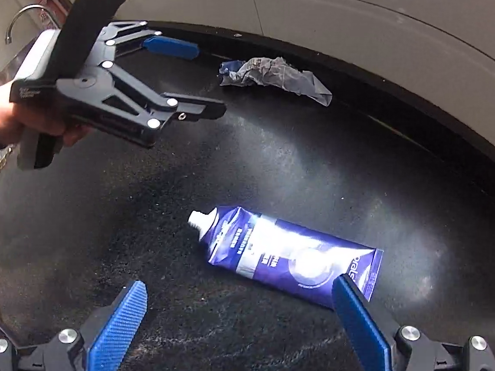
(1) Before the grasp: does the tube seen at (282, 255) fit within a 30 millimetres grip aperture?
Solution: no
(2) How far away does the dark speckled bench seen at (239, 359) sit from the point where this was shot, in mm? No need to be exact. Just the number.
Solution: 179
(3) depth from camera for the tube seen at (282, 255)
(in mm) No need to be exact. Just the number.
Solution: 193
